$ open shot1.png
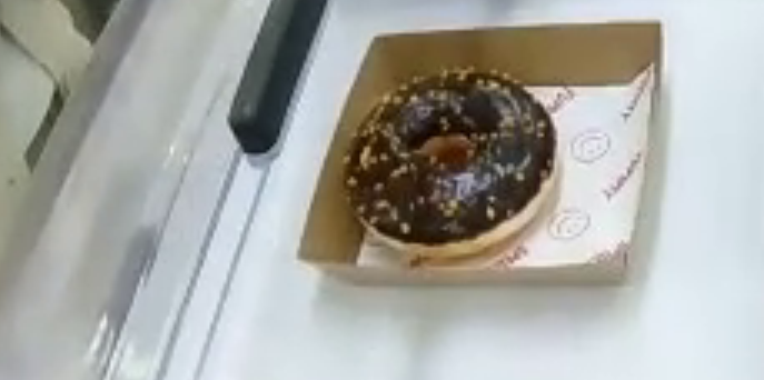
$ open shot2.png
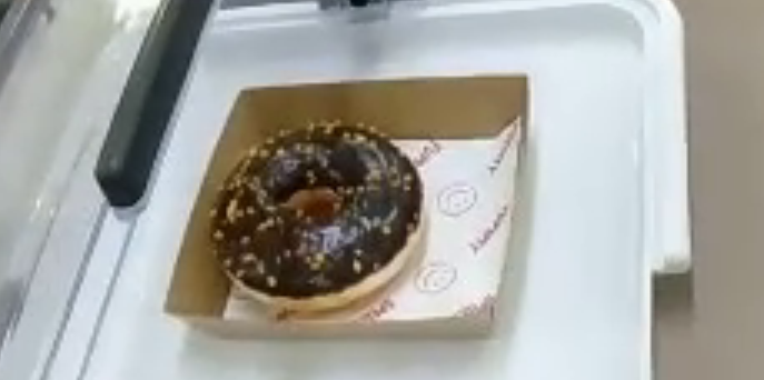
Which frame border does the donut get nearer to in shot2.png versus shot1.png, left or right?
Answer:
Left.
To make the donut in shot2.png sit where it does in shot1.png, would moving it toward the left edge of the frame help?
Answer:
No.
